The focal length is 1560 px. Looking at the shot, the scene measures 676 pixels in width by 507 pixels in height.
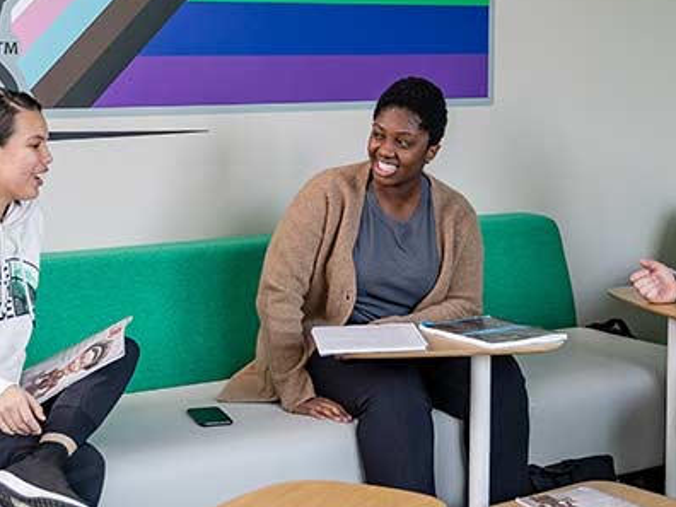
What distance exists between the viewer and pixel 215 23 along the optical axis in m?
4.40

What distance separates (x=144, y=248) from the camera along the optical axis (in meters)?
4.24

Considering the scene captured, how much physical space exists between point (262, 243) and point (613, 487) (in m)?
1.34

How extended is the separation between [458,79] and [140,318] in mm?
1336

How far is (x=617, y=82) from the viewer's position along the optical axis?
524 cm

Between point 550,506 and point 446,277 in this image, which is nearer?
point 550,506

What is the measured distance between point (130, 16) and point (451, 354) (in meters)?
1.42

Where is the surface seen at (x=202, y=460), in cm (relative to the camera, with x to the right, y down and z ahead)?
(-30, 46, 362)

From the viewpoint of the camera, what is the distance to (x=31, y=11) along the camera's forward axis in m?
4.14

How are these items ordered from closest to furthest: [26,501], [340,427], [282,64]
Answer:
[26,501] → [340,427] → [282,64]

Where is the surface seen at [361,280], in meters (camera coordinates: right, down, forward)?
(0.06, 0.07, 4.01)

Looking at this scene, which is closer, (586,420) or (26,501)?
(26,501)

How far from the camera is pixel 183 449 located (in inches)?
143

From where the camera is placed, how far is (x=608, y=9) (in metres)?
5.18

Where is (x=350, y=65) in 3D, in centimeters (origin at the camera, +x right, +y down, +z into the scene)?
(4, -56, 466)

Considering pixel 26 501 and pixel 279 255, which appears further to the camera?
pixel 279 255

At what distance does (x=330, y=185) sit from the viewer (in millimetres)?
3977

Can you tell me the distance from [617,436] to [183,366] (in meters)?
1.19

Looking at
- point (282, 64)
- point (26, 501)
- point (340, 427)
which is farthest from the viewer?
point (282, 64)

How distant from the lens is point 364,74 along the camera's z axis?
4.69 metres

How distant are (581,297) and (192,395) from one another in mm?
1678

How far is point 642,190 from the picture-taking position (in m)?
5.35

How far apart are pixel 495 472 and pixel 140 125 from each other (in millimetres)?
1378
